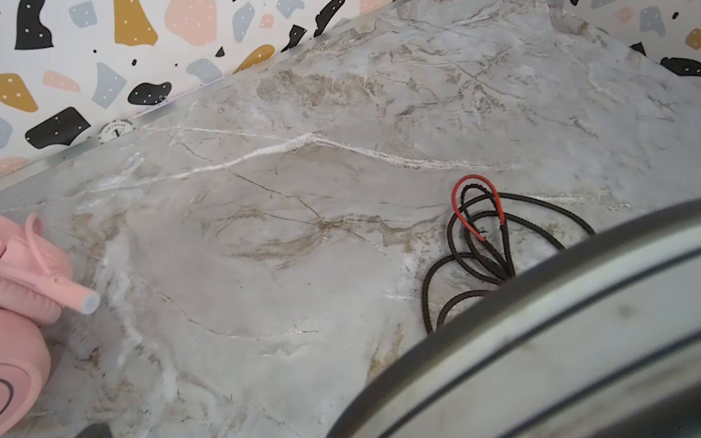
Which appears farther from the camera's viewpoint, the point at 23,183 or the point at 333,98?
the point at 333,98

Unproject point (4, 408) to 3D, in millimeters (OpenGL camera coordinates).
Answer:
(-215, -110, -198)

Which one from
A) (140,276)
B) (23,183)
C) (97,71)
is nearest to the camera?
(140,276)

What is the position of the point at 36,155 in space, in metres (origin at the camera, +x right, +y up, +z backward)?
(-0.327, 0.062, -0.345)

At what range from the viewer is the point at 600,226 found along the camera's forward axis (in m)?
0.383

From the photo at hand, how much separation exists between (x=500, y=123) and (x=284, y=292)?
0.292 metres

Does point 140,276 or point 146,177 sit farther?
point 146,177

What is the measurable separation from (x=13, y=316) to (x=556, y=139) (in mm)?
493

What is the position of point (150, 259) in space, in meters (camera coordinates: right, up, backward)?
(-0.170, -0.032, -0.295)

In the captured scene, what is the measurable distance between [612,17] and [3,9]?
2.354 feet

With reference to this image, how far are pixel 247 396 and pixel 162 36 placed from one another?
336 mm

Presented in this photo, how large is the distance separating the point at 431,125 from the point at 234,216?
22.8 centimetres

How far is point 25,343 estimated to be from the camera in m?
0.195

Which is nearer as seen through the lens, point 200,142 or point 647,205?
point 200,142

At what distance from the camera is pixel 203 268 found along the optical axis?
0.299 meters

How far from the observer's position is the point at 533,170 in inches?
16.03

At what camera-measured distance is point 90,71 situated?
0.336 meters

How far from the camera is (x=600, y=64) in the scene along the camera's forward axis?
0.511 meters

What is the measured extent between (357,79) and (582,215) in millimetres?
258

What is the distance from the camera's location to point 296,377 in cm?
26.9

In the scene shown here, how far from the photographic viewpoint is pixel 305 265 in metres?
0.315

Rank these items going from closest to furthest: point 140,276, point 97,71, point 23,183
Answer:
point 140,276 < point 23,183 < point 97,71

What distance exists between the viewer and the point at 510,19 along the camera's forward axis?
1.774ft
